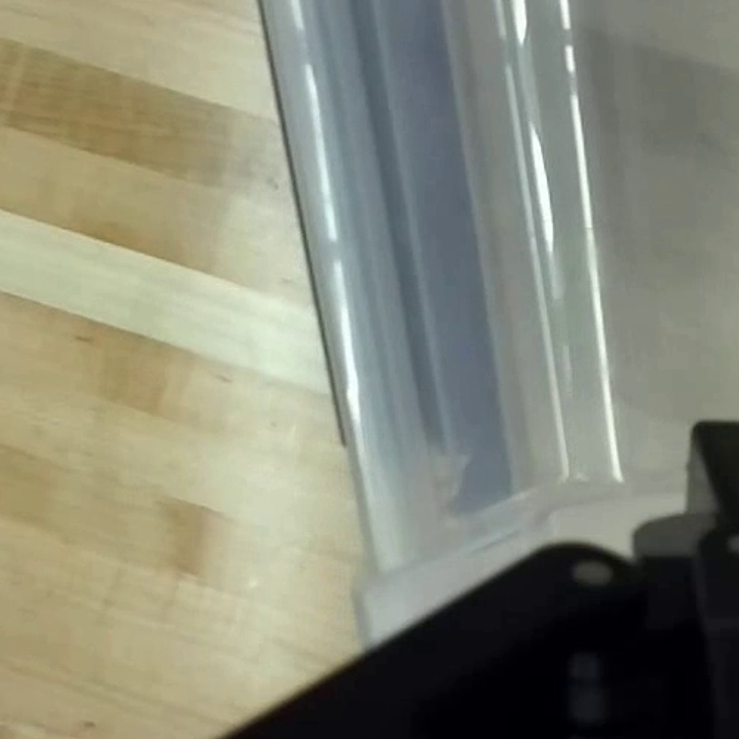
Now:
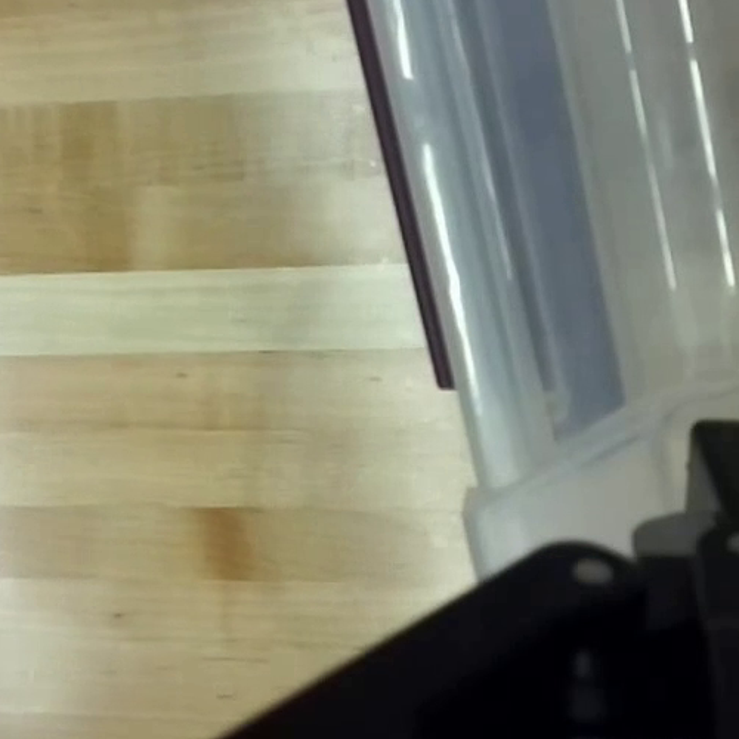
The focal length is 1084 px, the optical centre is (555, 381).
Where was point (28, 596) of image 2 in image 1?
out of view
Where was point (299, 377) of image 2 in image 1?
out of view
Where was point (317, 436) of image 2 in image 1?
out of view
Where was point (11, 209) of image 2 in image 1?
out of view
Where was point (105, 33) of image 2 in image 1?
out of view
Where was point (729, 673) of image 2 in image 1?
on the gripper
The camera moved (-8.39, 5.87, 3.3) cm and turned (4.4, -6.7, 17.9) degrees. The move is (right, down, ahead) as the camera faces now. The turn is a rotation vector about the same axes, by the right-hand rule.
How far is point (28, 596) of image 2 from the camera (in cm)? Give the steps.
In image 1: out of view, so can't triangulate
Depth by eye ≈ 38.0 cm
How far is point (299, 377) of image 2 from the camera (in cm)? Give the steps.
In image 1: out of view, so can't triangulate
Depth by eye ≈ 34.6 cm
